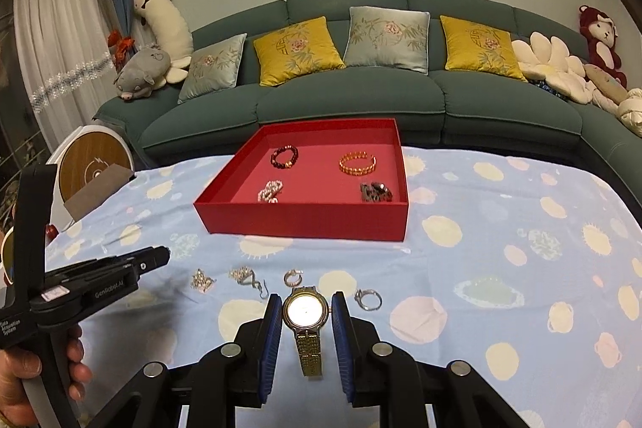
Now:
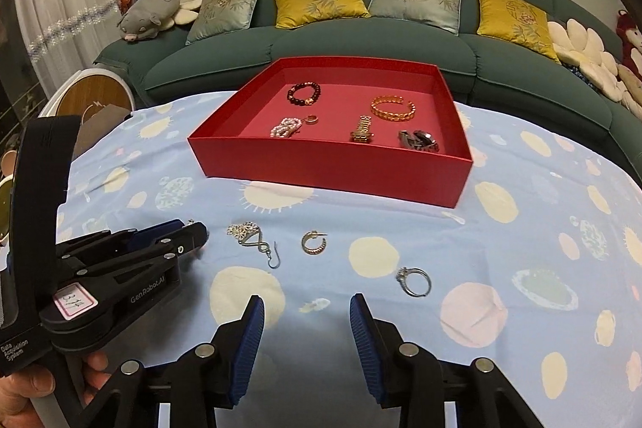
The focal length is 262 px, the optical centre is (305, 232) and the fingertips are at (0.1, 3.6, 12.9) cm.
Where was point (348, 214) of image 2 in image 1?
[318, 255]
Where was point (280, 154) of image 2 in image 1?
[266, 213]
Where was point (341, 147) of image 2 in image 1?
[313, 205]
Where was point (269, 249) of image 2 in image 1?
[260, 286]
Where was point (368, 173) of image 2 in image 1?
[334, 222]
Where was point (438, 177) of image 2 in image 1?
[387, 220]
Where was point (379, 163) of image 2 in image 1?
[342, 215]
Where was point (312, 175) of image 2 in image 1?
[291, 228]
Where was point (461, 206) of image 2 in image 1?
[409, 239]
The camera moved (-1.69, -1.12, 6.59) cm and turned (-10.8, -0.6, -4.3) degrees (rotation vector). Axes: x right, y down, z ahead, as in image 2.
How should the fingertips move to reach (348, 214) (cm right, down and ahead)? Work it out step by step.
Same point in image 1: (318, 255)
Lens distortion: small
With the camera's turn undone = (318, 255) rotated by (10.8, 0.6, 4.3) degrees = (321, 207)
Parallax in x = 321 - 348 = -27 px
Pixels from centre = 321 - 305 = 16 px
Depth = (focal length × move right - pixels from centre × move ahead) / parallax = (262 × (-1.69) - 16 × 6.59) / (-27) = (-442.78 - 105.44) / (-27) = -548.22 / (-27) = 20.3 cm
Right of the camera = (x - centre x) × depth / focal length = (348 - 305) × 20.3 / 262 = 3.3 cm
Down from the camera = (y - centre y) × depth / focal length = (214 - 232) × 20.3 / 262 = -1.4 cm
From the fingertips = (right, down, depth) - fingertips = (3.3, -1.4, 20.3) - (0.1, 3.6, 12.9) = (3.2, -5.0, 7.4) cm
Would closing now pinch that exact spot? no
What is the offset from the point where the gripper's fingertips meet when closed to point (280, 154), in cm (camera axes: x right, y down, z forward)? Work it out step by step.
Same point in image 1: (266, 213)
Lens distortion: small
With the camera's turn undone = (266, 213) rotated by (10.8, 0.6, 4.3) degrees = (271, 159)
Parallax in x = 271 - 280 = -9 px, too small to triangulate
Depth by eye ≈ 19.9 cm
Right of the camera ≈ -1.9 cm
Down from the camera ≈ -6.1 cm
From the fingertips = (right, down, depth) - fingertips = (-1.9, -6.1, 19.9) - (0.1, 3.6, 12.9) = (-2.0, -9.7, 7.0) cm
Would closing now pinch that exact spot? no
